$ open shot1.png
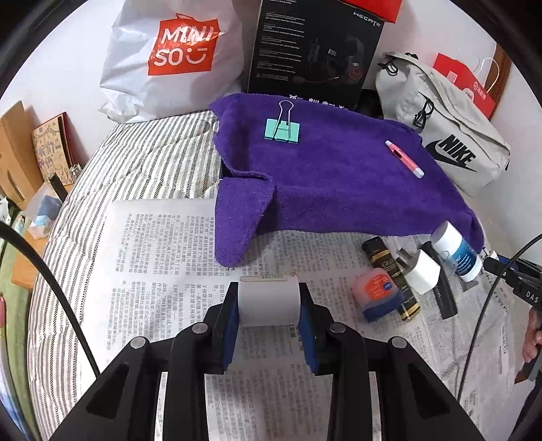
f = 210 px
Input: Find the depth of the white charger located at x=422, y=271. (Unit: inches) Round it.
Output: The white charger located at x=422, y=271 sits 5 in from the camera.
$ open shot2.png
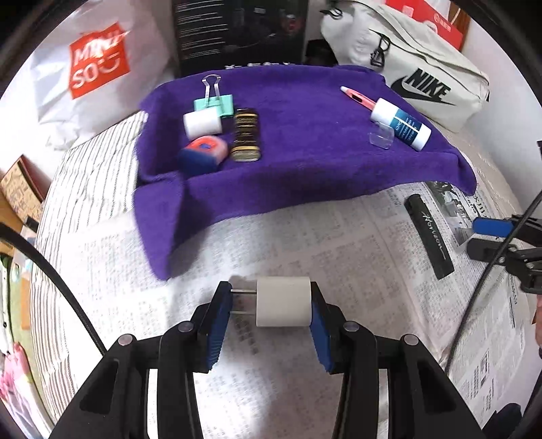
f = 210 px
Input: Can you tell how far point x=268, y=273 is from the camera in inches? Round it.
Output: By my estimate, point x=268, y=273 is 5 in from the camera.
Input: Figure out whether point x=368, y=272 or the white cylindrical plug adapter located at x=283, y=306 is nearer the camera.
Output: The white cylindrical plug adapter located at x=283, y=306 and point x=368, y=272 differ in depth, and the closer of them is the white cylindrical plug adapter located at x=283, y=306.
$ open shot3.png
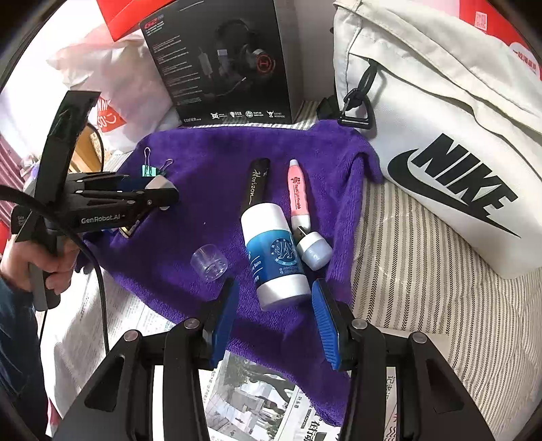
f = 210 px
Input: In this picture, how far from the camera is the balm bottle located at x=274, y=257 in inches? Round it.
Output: By my estimate, the balm bottle located at x=274, y=257 is 5 in from the camera.
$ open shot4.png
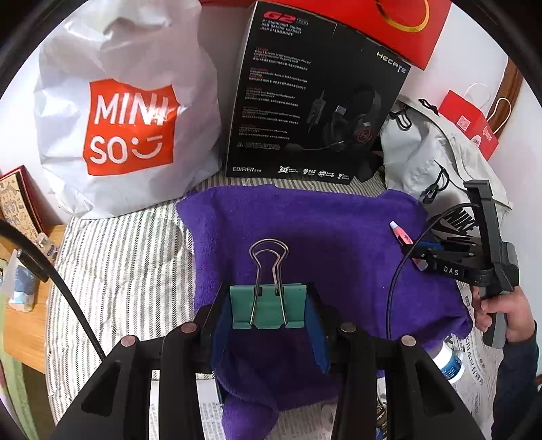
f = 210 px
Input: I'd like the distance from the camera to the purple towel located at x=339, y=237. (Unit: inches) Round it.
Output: The depth at the purple towel located at x=339, y=237 is 10 in.
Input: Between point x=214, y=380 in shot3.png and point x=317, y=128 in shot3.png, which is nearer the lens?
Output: Looking at point x=317, y=128 in shot3.png and point x=214, y=380 in shot3.png, what sits nearer the lens is point x=214, y=380 in shot3.png.
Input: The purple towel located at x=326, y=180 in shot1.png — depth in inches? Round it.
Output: Measured from the camera, the purple towel located at x=326, y=180 in shot1.png is 8 in away.
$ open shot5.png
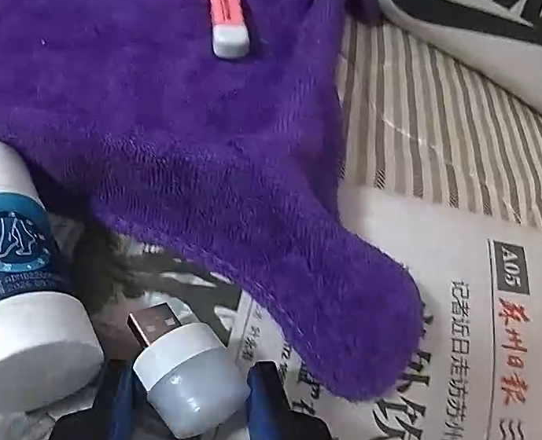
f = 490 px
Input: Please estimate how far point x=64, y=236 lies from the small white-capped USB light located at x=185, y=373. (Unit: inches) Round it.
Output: Between point x=64, y=236 and the small white-capped USB light located at x=185, y=373, the distance is 3 in.
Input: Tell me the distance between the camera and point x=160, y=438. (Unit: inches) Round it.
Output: The z-distance from the camera to point x=160, y=438 is 4 in.
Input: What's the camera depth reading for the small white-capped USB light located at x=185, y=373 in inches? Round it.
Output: The range from the camera to the small white-capped USB light located at x=185, y=373 is 4 in.
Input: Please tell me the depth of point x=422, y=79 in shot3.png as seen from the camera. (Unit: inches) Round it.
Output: Relative to the camera, point x=422, y=79 in shot3.png sits at a depth of 4 in.
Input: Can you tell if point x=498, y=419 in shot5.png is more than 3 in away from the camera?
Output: Yes
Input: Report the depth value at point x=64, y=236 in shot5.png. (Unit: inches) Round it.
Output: Looking through the camera, point x=64, y=236 in shot5.png is about 6 in away.
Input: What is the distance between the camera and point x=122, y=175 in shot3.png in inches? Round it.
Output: The camera's distance to point x=122, y=175 in shot3.png comes out to 7 in.
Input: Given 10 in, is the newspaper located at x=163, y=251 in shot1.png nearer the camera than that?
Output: Yes
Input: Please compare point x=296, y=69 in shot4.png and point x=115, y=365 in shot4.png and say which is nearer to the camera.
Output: Looking at point x=296, y=69 in shot4.png and point x=115, y=365 in shot4.png, the camera sits closer to point x=115, y=365 in shot4.png.
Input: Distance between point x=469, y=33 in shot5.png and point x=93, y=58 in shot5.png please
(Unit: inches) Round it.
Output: Point x=469, y=33 in shot5.png and point x=93, y=58 in shot5.png are 8 in apart.
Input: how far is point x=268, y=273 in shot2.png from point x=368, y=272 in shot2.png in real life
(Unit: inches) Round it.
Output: distance from point x=368, y=272 in shot2.png to point x=268, y=273 in shot2.png is roughly 3 in
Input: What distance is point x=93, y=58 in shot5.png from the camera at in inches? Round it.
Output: Point x=93, y=58 in shot5.png lies at roughly 8 in from the camera.
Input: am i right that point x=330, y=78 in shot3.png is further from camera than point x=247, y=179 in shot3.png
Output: Yes
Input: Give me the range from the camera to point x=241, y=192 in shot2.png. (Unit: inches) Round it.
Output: Point x=241, y=192 in shot2.png sits 5 in from the camera.
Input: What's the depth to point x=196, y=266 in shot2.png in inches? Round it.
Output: Relative to the camera, point x=196, y=266 in shot2.png sits at a depth of 5 in.
